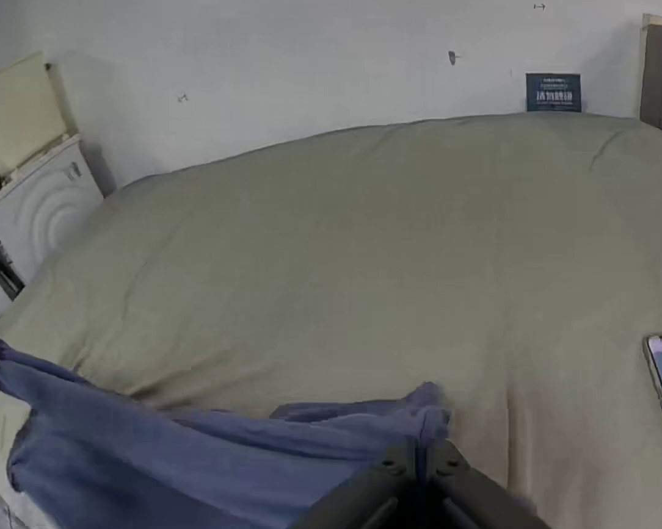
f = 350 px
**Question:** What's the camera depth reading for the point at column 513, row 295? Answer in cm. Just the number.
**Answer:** 32.9

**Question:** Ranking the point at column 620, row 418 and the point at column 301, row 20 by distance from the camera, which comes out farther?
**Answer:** point at column 301, row 20

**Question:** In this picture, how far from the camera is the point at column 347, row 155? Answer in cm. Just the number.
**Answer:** 82.7

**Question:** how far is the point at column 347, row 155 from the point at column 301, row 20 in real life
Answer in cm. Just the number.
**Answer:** 53.1

